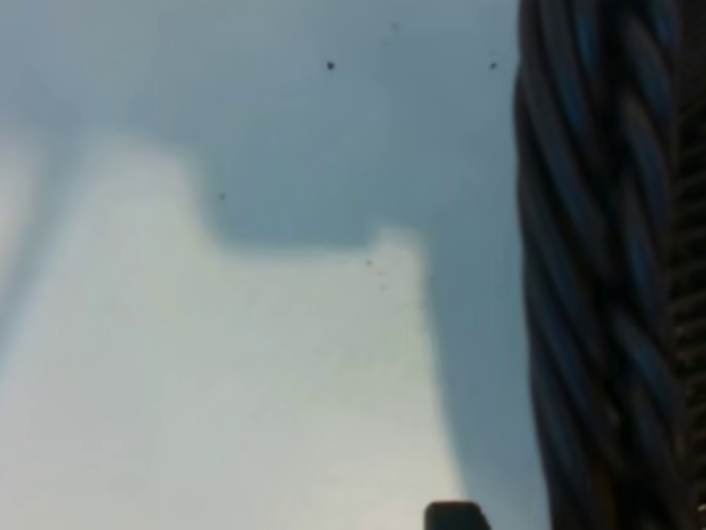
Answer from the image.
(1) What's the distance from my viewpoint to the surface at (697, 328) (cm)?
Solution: 20.9 cm
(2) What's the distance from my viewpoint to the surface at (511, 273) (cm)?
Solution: 20.3 cm
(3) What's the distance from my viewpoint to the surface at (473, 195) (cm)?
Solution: 19.9 cm
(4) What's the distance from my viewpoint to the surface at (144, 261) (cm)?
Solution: 20.4 cm
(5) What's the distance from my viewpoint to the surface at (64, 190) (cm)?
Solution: 20.1 cm
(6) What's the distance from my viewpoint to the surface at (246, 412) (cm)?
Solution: 21.0 cm
